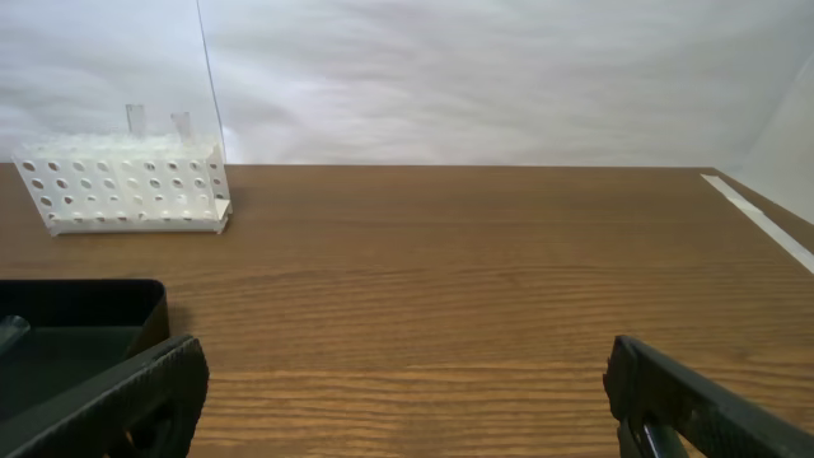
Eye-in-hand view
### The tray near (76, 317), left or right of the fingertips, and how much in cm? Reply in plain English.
About 26.8 cm to the left, I think.

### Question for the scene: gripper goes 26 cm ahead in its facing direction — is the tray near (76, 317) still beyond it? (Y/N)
N

